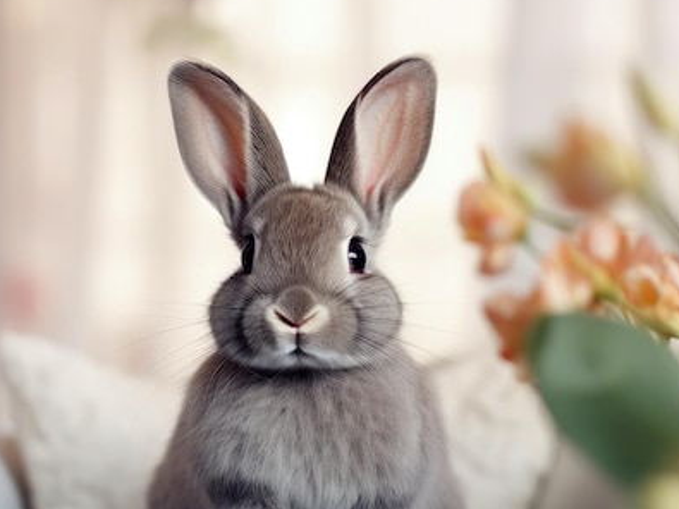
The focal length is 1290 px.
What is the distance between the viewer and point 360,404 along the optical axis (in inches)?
34.3

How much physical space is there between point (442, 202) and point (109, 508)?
1.59 metres

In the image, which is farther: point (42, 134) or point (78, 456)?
point (42, 134)

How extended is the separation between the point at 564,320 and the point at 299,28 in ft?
8.55

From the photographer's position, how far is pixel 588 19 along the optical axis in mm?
2789

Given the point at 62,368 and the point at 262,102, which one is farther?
the point at 262,102

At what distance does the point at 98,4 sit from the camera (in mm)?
3221

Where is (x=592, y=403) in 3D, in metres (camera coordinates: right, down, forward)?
(0.10, 0.06, 0.52)

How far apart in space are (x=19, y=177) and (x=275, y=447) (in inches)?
101

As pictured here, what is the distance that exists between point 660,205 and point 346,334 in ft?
1.07

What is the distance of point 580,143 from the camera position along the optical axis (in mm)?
499

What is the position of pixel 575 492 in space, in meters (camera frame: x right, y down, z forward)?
(0.26, 0.26, 1.43)

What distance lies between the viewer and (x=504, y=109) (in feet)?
9.25

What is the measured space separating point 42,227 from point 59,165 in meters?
0.16

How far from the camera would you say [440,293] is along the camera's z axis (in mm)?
2859

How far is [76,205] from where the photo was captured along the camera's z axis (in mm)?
3219

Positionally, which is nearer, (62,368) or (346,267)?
(346,267)

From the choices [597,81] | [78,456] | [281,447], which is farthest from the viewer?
[597,81]

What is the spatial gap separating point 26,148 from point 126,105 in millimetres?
298

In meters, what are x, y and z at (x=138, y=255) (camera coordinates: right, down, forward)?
(-0.49, 0.00, 3.17)

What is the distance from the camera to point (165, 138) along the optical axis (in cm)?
316

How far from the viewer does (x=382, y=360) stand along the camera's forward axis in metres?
0.89

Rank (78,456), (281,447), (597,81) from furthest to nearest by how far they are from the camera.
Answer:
(597,81) > (78,456) > (281,447)
